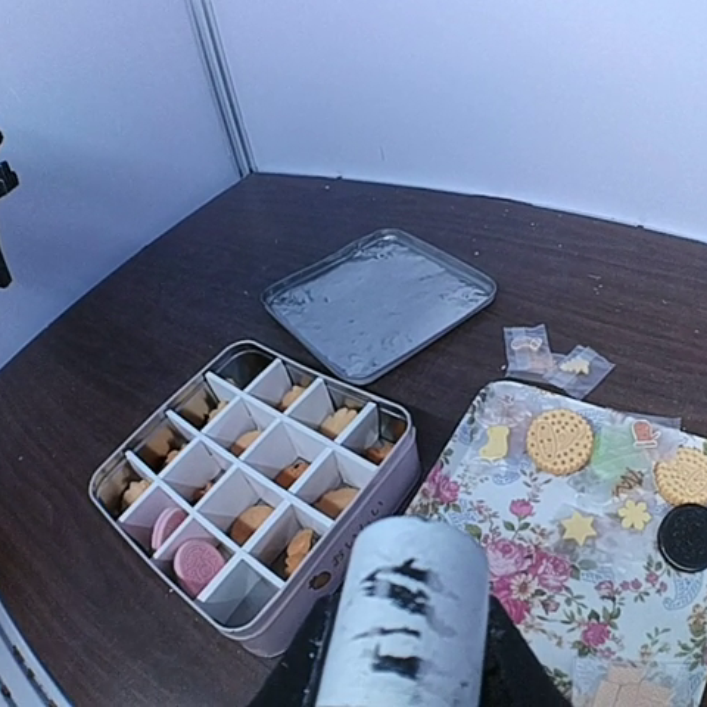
Operator: To focus on the golden cookie at pixel (558,435) instead of the white cylinder at pixel (411,625), should a photographer set the lens farther or nearer?
a: nearer b: farther
Robot: b
Operator: If crop_x is updated from the golden cookie at pixel (558,435)'s center x to the white cylinder at pixel (411,625)'s center x, does the crop move toward the left or right?
a: left b: right
Robot: a
Operator: If the wrist camera were aimed at the pink cookie at pixel (198,560), which way should it pan to aim at the golden cookie at pixel (558,435), right or left?
a: right b: left
Robot: a
Operator: Using top-left origin pixel coordinates, which of the pink cookie at pixel (198,560) or the golden cookie at pixel (558,435) has the maximum vertical coordinate?
a: the pink cookie b: the golden cookie
Robot: a
Operator: Which way does the pink cookie at pixel (198,560) travel if it's shoved inward, toward the photo's middle, left or right?
a: right b: left
Robot: a
